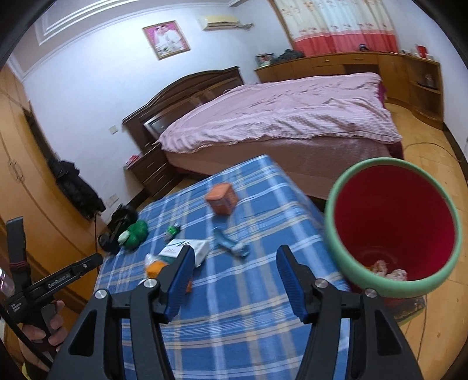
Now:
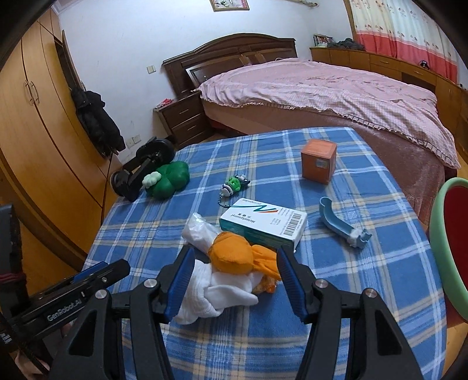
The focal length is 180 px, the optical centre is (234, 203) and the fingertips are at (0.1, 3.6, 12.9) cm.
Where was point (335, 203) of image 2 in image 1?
[232, 227]
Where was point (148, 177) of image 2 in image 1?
[121, 236]
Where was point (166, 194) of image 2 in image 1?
[135, 245]
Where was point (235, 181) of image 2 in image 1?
[172, 228]
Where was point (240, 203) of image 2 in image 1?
[171, 243]
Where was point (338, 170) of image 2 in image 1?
[241, 200]
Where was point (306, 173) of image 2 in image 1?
[216, 210]
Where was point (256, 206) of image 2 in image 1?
[179, 242]
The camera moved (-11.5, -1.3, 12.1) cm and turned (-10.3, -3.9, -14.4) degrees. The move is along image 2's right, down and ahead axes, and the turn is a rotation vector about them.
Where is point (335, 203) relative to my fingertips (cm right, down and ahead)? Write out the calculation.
Match in image 1: (232, 227)
Lens distortion: too large to triangulate
Estimated depth ≈ 20.7 cm
Right of the camera ≈ 13.0 cm
Down from the camera ≈ -0.1 cm
From the fingertips = (right, down, depth) − fingertips = (13.0, -0.1, 20.7) − (0.1, 3.6, 12.9) = (12.9, -3.7, 7.8) cm
Is that point where the fingertips would close? no
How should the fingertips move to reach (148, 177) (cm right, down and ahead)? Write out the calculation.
Match in image 1: (121, 236)
Lens distortion: too large to triangulate
Estimated depth ≈ 30.2 cm
Right of the camera ≈ -15.9 cm
Down from the camera ≈ -4.8 cm
From the fingertips = (right, down, depth) − fingertips = (-15.9, -4.8, 30.2) − (0.1, 3.6, 12.9) = (-16.0, -8.4, 17.3) cm
Is that point where the fingertips would close? no
